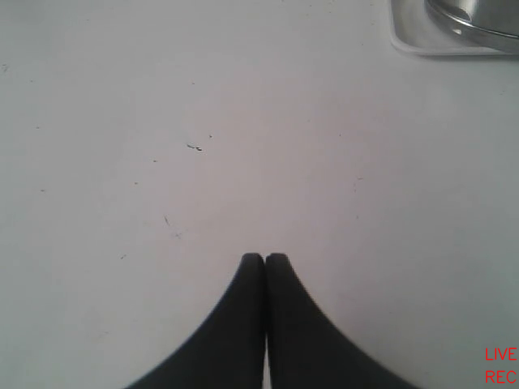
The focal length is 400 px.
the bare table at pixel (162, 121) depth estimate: 339 millimeters
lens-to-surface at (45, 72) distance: 402 millimeters
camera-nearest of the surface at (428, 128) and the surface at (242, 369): the surface at (242, 369)
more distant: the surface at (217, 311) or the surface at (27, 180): the surface at (27, 180)
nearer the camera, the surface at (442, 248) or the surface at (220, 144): the surface at (442, 248)
